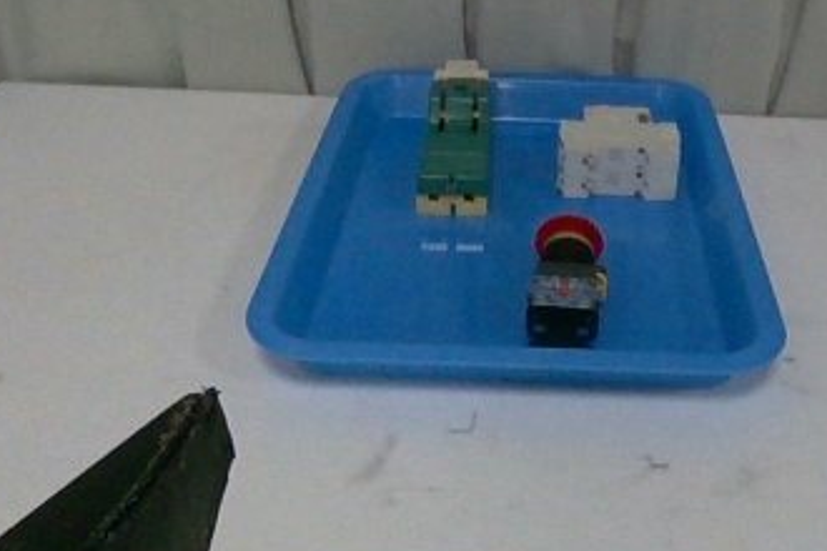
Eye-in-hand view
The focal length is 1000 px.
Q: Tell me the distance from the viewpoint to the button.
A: 0.506 metres.
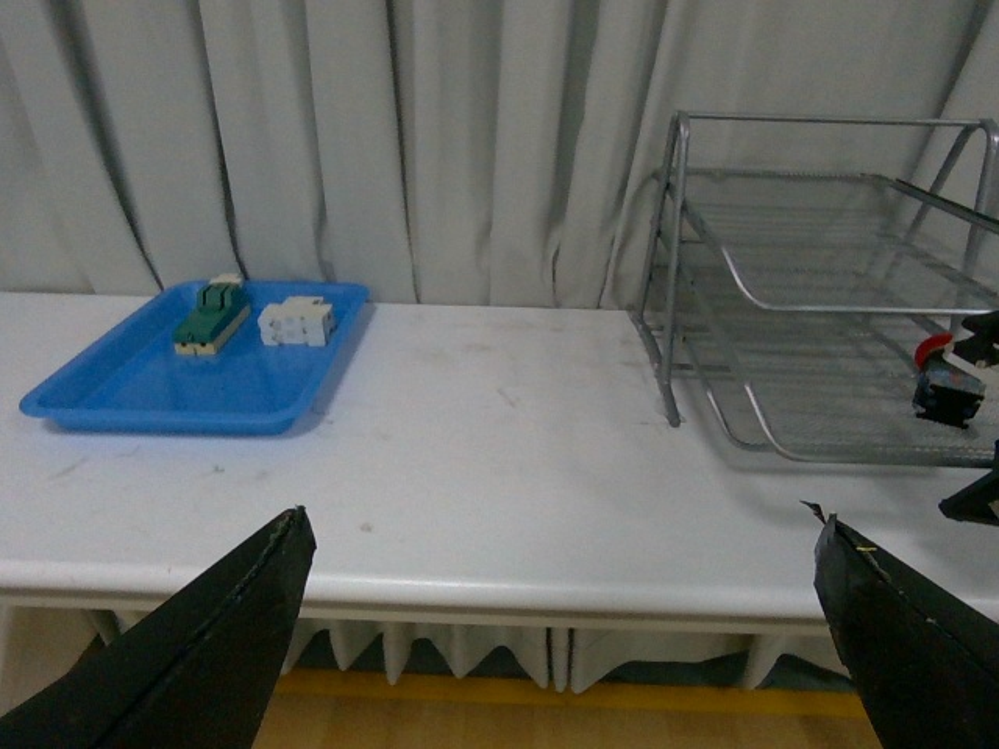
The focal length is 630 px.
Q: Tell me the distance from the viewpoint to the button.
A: 0.412 metres.
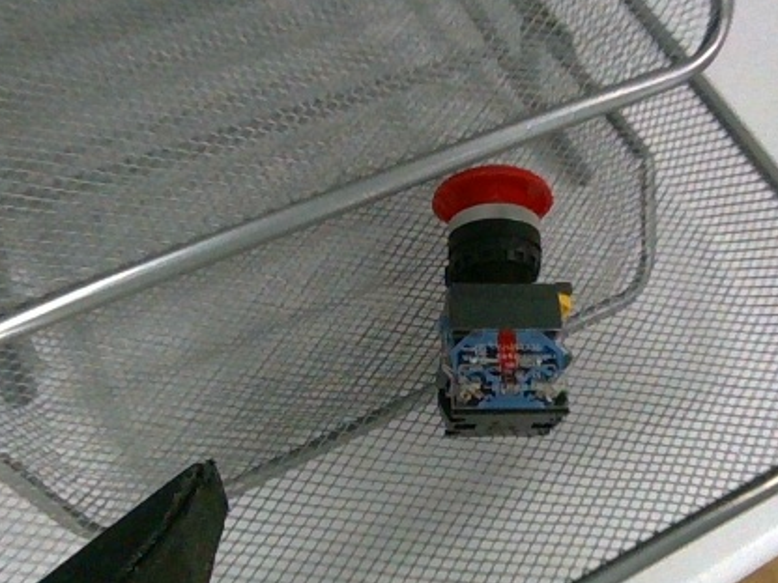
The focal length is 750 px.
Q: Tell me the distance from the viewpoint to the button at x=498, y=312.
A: 0.218 metres.
